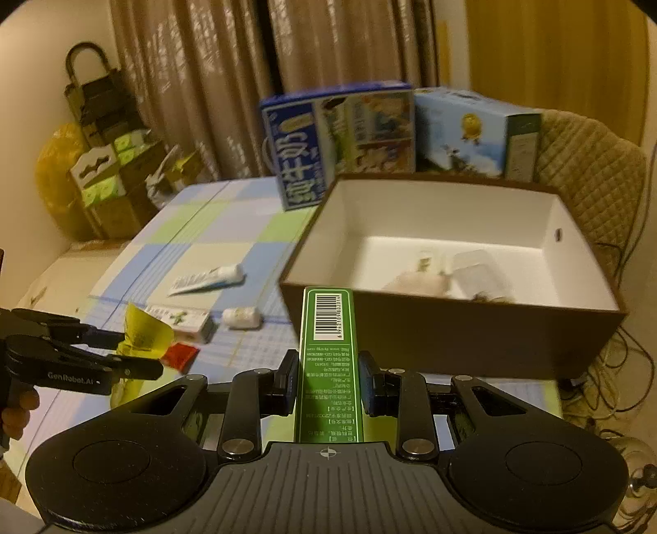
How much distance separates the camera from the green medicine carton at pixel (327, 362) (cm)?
12.2cm.
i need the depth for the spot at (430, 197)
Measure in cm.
43.0cm.
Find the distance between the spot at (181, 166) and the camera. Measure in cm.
113.1cm.
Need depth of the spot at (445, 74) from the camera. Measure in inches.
30.8in.
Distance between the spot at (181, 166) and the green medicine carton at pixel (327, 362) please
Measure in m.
1.298m.
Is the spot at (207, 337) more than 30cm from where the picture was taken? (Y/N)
Y.
